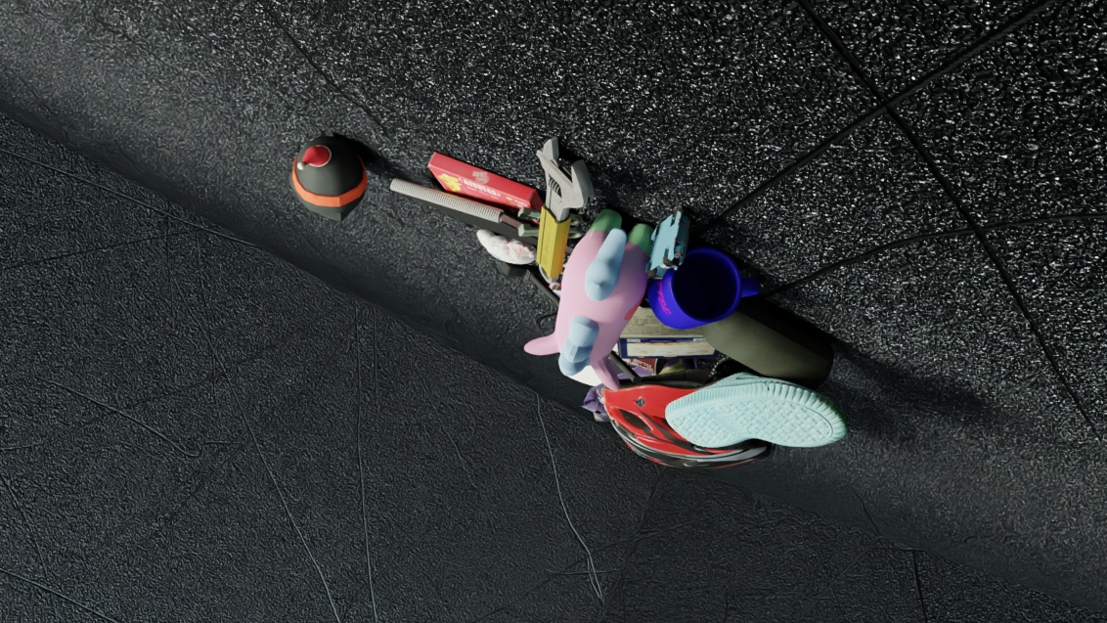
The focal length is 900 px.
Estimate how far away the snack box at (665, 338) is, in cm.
118.7
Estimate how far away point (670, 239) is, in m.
0.88
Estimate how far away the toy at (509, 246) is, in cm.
125.2
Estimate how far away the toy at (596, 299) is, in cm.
99.3
